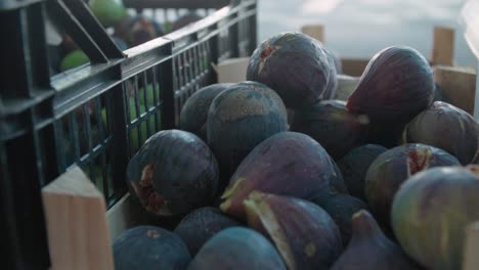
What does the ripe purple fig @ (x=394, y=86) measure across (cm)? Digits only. 4.5
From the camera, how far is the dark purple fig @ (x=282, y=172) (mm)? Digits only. 506
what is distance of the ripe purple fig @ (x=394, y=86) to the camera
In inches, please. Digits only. 22.5
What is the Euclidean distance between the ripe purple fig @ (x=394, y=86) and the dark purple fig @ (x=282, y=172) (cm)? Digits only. 11.1
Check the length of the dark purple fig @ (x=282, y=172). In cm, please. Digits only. 6.2
